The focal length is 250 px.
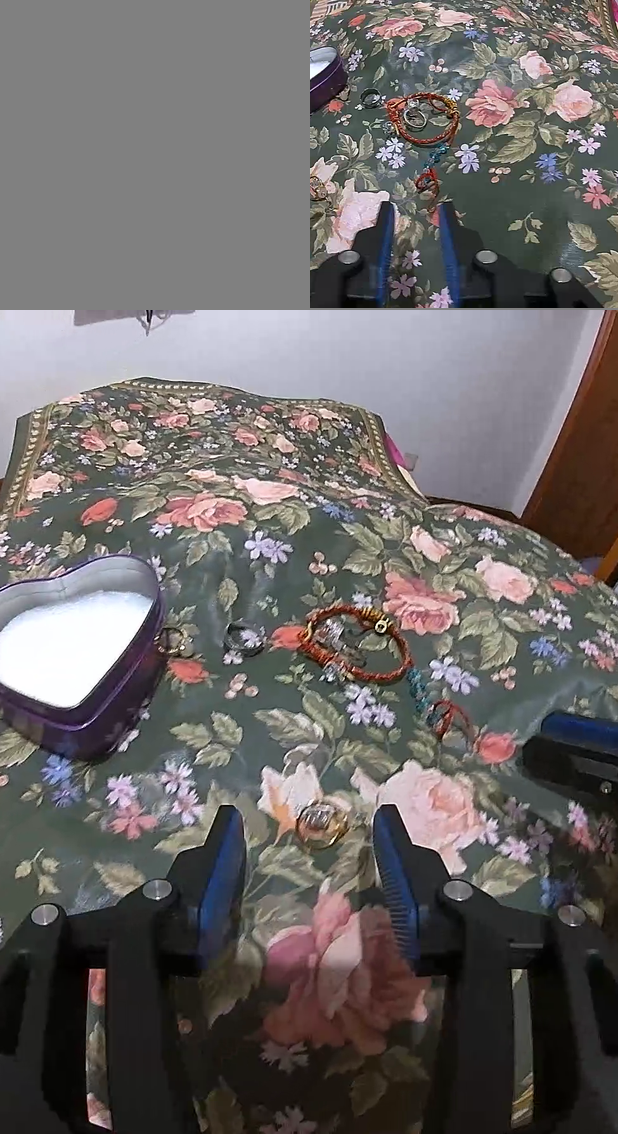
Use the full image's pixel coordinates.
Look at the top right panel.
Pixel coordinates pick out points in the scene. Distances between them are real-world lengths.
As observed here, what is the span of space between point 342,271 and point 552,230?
9.7cm

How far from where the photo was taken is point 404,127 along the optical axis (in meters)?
0.204

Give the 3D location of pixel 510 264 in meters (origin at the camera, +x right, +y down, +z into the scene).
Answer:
(0.017, 0.037, 0.078)

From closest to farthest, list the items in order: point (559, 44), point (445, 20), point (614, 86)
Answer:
point (614, 86), point (559, 44), point (445, 20)

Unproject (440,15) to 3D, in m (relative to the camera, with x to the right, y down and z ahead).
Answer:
(-0.023, -0.179, 0.288)

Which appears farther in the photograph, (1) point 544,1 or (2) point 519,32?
(1) point 544,1

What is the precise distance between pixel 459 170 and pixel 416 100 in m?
0.086

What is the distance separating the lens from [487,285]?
0.071 metres

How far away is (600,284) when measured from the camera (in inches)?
3.61

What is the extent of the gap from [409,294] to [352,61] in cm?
24.9

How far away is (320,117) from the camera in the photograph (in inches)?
8.09

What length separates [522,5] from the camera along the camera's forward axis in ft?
1.686

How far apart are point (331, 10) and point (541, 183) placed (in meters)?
1.115

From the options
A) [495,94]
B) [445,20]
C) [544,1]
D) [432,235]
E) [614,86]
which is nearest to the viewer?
[432,235]

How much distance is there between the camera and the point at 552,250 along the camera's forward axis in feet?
0.359

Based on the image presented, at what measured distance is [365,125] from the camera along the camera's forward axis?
20.1 cm

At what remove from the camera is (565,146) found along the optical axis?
0.153 meters

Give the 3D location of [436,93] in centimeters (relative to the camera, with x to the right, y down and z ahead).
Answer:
(-2.5, -5.7, 22.8)

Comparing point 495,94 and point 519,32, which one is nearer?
point 495,94

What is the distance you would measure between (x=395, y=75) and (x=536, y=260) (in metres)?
0.207

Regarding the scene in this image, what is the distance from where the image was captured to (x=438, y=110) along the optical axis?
21.8 cm

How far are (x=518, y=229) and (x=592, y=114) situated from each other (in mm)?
102
